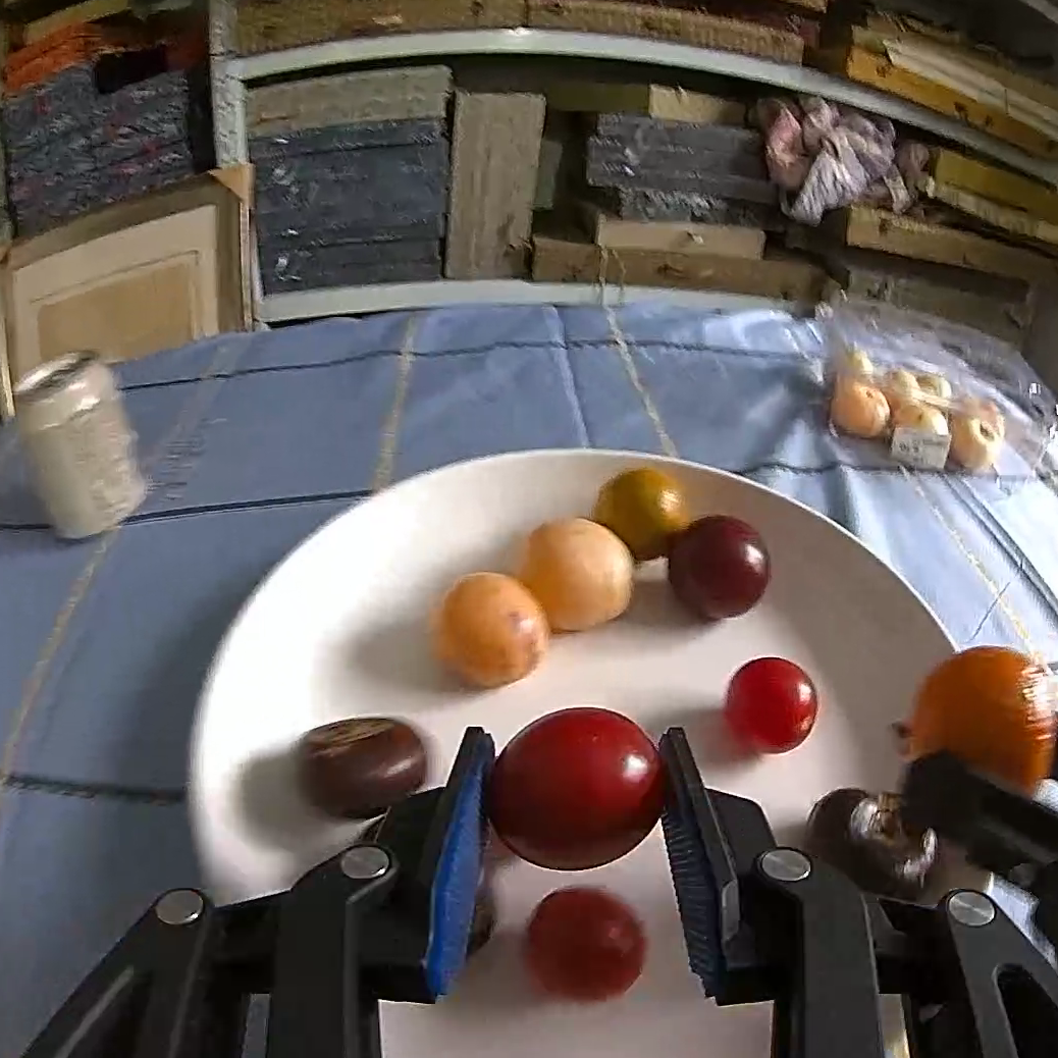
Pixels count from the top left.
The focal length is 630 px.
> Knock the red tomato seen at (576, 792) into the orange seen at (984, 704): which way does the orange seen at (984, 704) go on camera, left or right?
right
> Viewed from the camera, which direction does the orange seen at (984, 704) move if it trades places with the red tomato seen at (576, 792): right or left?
left
